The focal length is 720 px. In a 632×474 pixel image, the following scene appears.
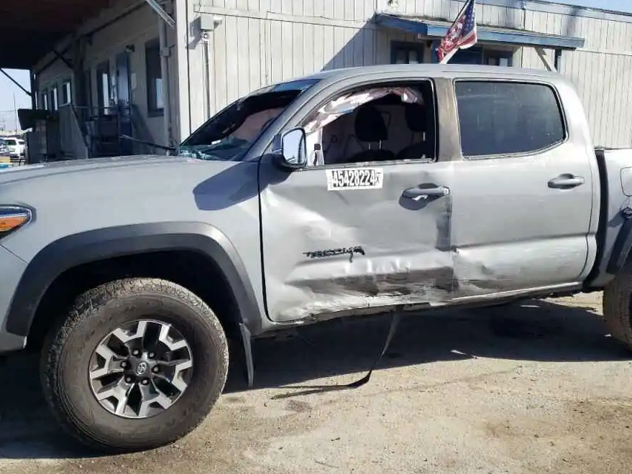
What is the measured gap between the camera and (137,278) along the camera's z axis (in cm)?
366

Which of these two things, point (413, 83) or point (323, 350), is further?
point (323, 350)

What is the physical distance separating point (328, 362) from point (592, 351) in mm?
1947

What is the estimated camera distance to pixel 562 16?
15.4 metres

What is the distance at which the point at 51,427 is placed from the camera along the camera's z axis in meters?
3.96

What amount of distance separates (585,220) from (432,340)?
1.50 meters

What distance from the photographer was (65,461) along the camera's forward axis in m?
3.54

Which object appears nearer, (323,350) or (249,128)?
(249,128)

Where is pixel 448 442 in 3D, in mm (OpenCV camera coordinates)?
(681, 1060, 3660)

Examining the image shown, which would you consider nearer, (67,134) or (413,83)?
(413,83)

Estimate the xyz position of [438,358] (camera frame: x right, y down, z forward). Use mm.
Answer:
(865, 862, 5059)

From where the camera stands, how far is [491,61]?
15401 mm

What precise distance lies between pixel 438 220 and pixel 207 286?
138 cm

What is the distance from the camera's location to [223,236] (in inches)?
143

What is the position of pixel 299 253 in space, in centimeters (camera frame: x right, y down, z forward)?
(-9, 9, 386)

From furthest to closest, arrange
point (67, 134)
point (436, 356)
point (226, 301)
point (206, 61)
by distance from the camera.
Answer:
1. point (67, 134)
2. point (206, 61)
3. point (436, 356)
4. point (226, 301)

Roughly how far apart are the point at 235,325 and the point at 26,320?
1.06 m

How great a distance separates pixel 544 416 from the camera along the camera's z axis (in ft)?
13.1

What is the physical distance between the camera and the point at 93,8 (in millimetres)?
15982

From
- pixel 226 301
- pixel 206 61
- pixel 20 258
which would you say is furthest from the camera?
pixel 206 61

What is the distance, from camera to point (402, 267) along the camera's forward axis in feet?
13.6

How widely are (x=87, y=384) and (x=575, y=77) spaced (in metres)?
14.6

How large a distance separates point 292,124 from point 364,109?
0.56 m
